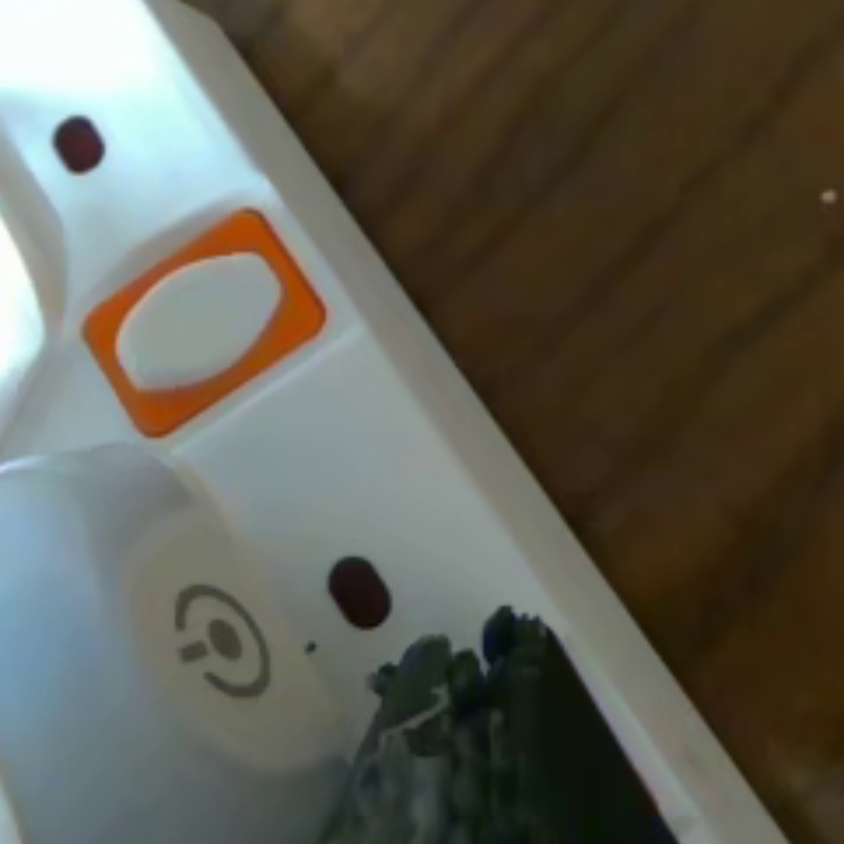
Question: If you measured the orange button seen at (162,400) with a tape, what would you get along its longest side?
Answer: I make the orange button seen at (162,400) about 2.2 cm.

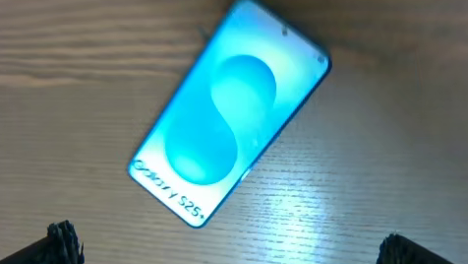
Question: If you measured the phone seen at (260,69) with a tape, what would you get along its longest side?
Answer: I make the phone seen at (260,69) about 15.7 cm.

